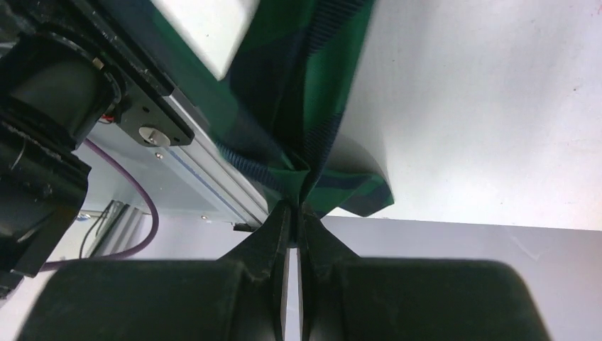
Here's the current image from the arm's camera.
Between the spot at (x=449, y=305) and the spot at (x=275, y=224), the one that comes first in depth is the spot at (x=449, y=305).
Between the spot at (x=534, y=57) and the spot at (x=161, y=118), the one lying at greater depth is the spot at (x=161, y=118).
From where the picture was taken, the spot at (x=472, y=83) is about 17 centimeters away.
